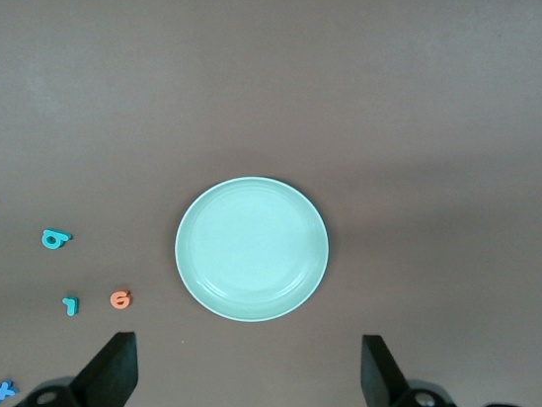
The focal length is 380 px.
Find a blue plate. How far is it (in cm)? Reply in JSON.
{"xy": [252, 242], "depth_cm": 51.5}
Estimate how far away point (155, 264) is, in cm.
52.2
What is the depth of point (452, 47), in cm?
47.7
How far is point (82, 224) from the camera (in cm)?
50.4
